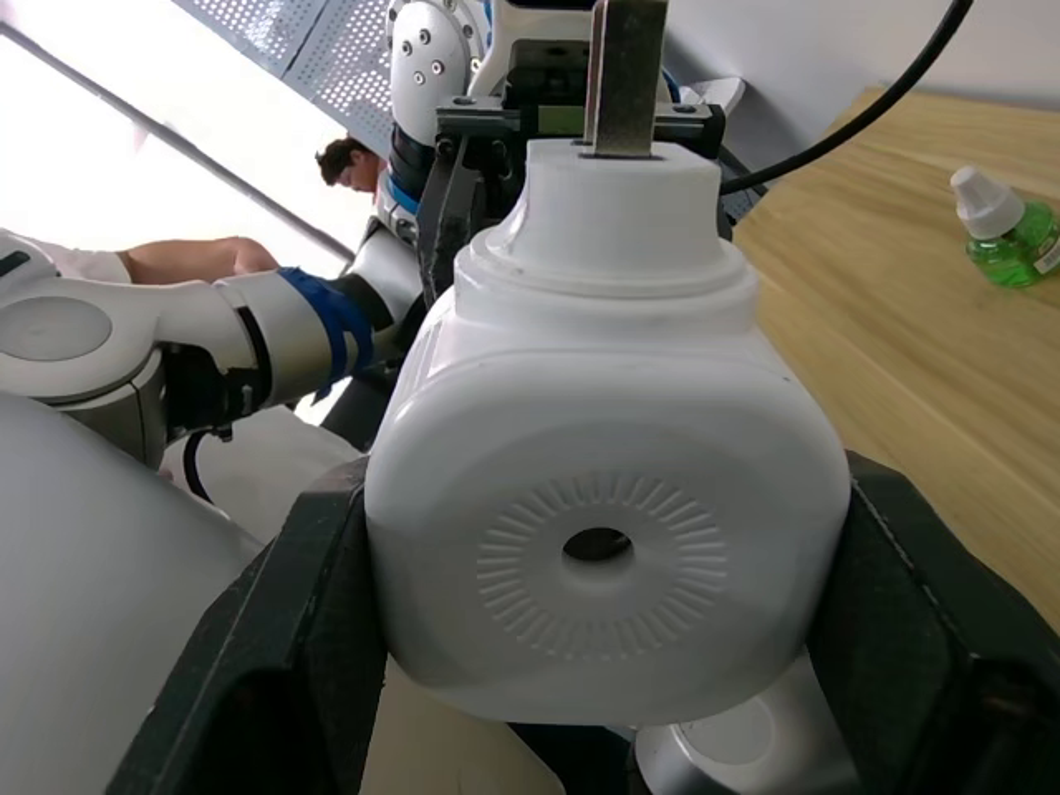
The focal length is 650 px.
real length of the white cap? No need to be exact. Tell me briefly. close to 45 mm
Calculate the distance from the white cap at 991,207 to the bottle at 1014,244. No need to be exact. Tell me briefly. roughly 30 mm
